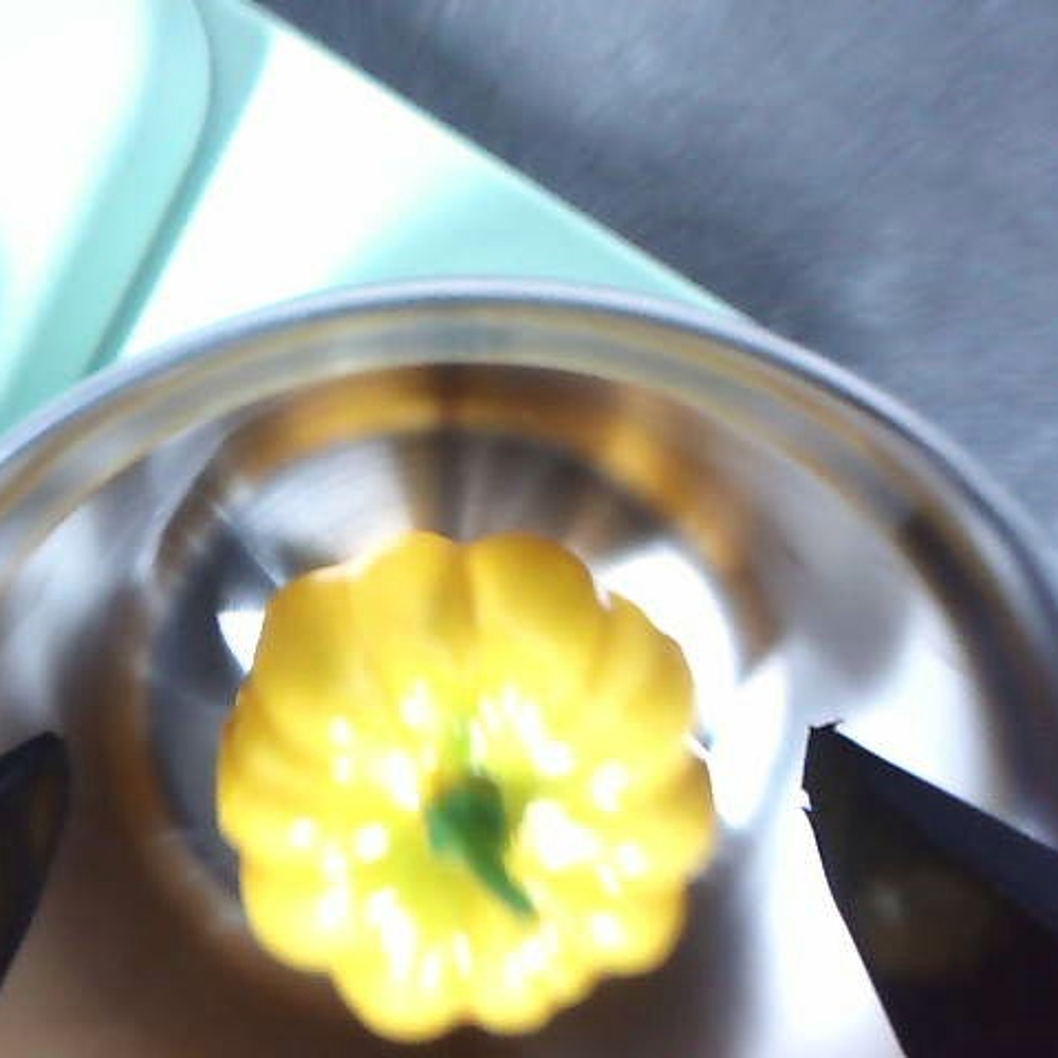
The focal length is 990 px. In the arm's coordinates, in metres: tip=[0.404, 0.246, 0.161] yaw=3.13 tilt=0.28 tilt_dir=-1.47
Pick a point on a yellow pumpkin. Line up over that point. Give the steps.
Yellow pumpkin: at (459, 772)
Where the gripper would land: (444, 726)
Gap right in the image ≈ 0.002 m
Gap up in the image ≈ -0.007 m
Image right, in the arm's axes = (cos(yaw), sin(yaw)) = (cos(3.13), sin(3.13)) = (-1.000, 0.012)
Image up, in the arm's axes = (-sin(yaw), cos(yaw)) = (-0.012, -1.000)
Move = gap right · image right + gap up · image up = 0.002 · (-1.000, 0.012) + (-0.007) · (-0.012, -1.000) = (-0.002, 0.007) m
Target = tip + move = (0.404, 0.246) + (-0.002, 0.007) = (0.402, 0.253) m
Length of the move = √((-0.002)² + 0.007²) = 0.007 m
Lined up before moving (within 0.02 m)? 0.007 < 0.02, so yes
